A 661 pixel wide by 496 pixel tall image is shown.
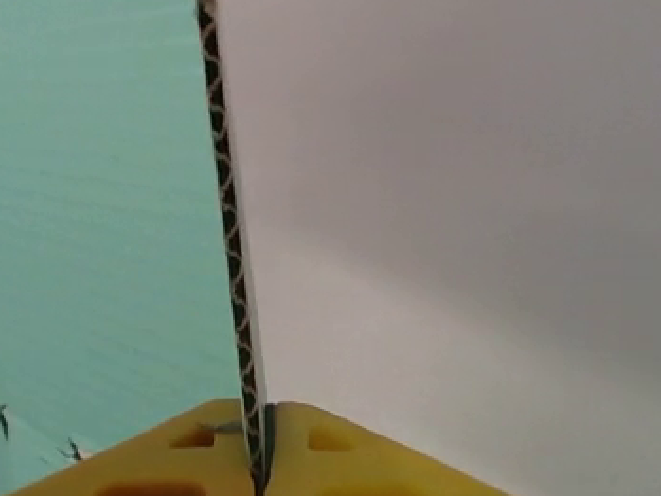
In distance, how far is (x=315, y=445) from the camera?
0.276ft

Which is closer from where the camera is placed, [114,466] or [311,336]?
[114,466]

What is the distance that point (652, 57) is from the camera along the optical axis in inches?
15.16

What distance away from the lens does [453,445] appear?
0.366 meters

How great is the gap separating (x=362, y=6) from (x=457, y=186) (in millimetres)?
227

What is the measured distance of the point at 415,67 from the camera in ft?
1.669

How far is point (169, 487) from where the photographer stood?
0.074 meters

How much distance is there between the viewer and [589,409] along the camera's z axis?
33.1 centimetres

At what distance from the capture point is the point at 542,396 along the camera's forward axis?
348mm

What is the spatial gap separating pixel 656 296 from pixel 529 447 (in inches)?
3.36

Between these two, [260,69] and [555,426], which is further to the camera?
[260,69]

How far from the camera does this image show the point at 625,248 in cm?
35.1

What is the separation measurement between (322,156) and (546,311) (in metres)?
0.226

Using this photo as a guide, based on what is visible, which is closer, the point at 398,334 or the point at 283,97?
the point at 398,334

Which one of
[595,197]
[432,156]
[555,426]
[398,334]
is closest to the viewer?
[555,426]

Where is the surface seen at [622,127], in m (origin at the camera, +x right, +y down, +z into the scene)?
(0.146, -0.061, 0.379)

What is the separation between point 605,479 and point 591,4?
260mm

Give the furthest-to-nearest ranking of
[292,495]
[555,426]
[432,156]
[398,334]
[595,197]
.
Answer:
1. [432,156]
2. [398,334]
3. [595,197]
4. [555,426]
5. [292,495]

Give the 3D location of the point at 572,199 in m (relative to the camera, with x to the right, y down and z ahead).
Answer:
(0.120, -0.025, 0.380)

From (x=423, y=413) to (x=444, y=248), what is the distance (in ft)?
0.299

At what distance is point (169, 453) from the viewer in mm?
79

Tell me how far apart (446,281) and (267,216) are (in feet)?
0.589

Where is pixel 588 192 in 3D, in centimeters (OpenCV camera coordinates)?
(12.6, -2.8, 37.6)
